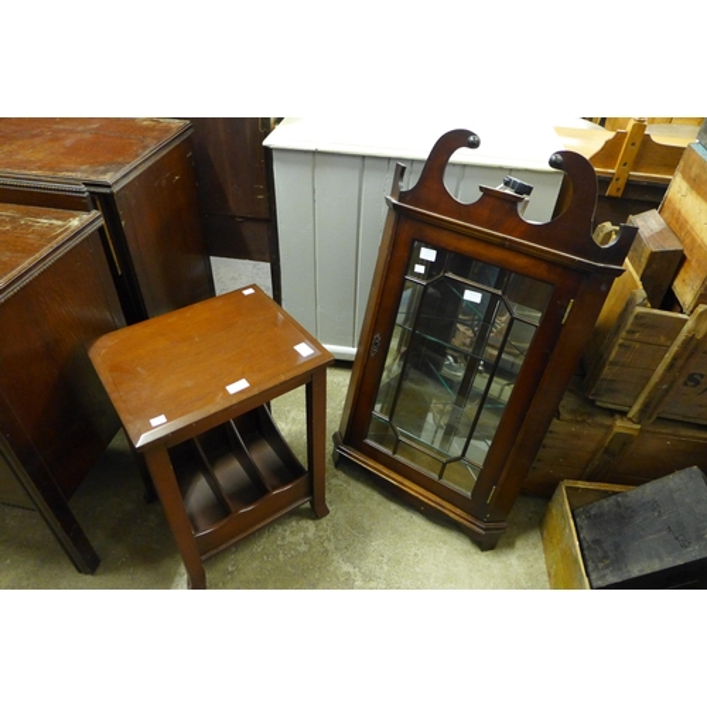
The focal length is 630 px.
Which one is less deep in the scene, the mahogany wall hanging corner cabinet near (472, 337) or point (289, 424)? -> In the depth comparison of the mahogany wall hanging corner cabinet near (472, 337) and point (289, 424), the closer one is the mahogany wall hanging corner cabinet near (472, 337).
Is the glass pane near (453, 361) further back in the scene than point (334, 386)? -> no
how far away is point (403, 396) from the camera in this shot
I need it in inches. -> Looking through the camera, point (403, 396) is about 64.9 inches away.
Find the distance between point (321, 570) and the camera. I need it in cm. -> Point (321, 570) has a depth from the camera of 161.7 centimeters.
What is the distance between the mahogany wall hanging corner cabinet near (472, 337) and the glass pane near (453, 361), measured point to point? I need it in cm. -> The vector from the mahogany wall hanging corner cabinet near (472, 337) to the glass pane near (453, 361) has a length of 9.6 centimeters.
